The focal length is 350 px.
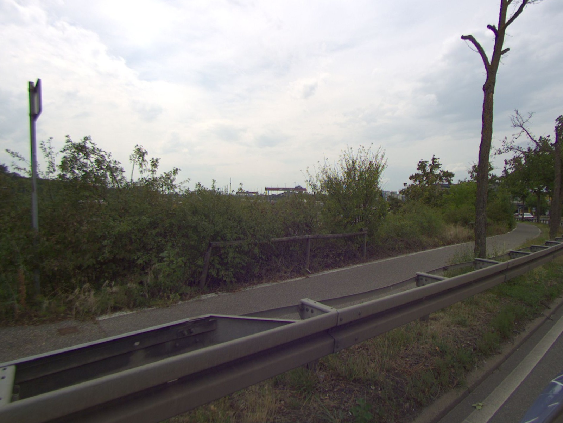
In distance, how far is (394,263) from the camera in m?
8.58

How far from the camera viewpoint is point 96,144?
19.2 ft

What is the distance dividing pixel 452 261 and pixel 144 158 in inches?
252

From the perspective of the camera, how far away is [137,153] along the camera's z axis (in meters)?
6.75

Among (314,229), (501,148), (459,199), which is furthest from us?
(459,199)

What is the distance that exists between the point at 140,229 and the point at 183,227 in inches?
27.8

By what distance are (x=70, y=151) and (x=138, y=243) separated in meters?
1.68

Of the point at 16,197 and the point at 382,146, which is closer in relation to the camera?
the point at 16,197

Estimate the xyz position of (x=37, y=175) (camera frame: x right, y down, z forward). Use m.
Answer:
(-2.90, -0.41, 4.16)

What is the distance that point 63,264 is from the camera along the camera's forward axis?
4.09 m

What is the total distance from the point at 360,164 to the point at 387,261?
2.76m

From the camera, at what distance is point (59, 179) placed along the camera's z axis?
5.01 meters

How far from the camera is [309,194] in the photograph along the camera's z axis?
8.03 meters

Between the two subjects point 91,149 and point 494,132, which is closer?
point 91,149

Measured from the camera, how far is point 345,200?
9.88 meters

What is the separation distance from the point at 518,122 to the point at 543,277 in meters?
13.5

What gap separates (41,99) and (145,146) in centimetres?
289

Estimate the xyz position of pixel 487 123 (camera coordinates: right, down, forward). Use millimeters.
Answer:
(3912, -1614, 6610)

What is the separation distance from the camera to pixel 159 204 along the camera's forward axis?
5754mm

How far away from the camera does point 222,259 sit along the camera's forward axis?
18.5 feet

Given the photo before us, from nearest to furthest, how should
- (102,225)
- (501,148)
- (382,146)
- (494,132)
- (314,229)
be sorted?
1. (102,225)
2. (494,132)
3. (314,229)
4. (382,146)
5. (501,148)

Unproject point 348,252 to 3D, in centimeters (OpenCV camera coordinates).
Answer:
(162, 95, 839)
